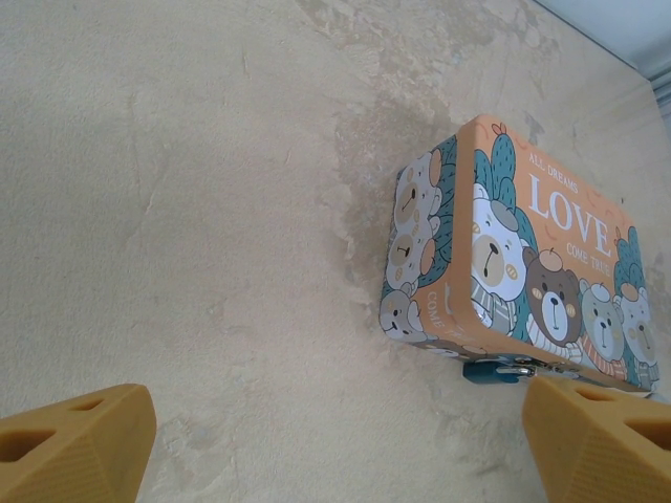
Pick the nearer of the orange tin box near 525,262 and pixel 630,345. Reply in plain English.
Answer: The nearer to the camera, of the orange tin box near 525,262 and pixel 630,345, is the orange tin box near 525,262.
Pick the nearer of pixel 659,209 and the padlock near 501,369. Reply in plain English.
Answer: The nearer to the camera, of pixel 659,209 and the padlock near 501,369, is the padlock near 501,369.
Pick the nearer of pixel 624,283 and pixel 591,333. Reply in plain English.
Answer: The nearer to the camera, of pixel 624,283 and pixel 591,333, is pixel 591,333.
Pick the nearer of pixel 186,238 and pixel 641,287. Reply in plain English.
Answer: The nearer to the camera, of pixel 186,238 and pixel 641,287, is pixel 186,238.
